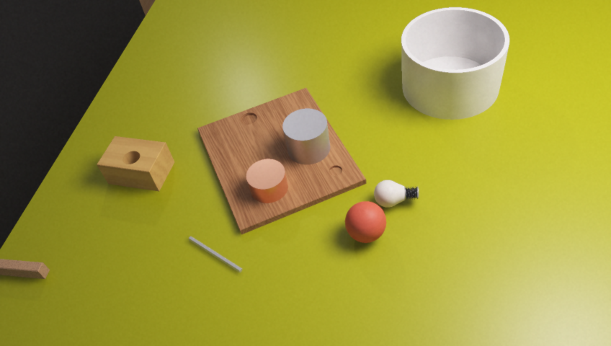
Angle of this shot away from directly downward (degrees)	41
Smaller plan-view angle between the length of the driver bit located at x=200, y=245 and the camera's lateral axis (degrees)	37
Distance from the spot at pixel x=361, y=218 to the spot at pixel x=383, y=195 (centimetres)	5
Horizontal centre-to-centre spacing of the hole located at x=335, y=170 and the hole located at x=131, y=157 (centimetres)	22
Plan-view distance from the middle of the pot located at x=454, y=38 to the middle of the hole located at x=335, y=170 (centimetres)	19
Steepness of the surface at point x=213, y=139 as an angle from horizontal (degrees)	0
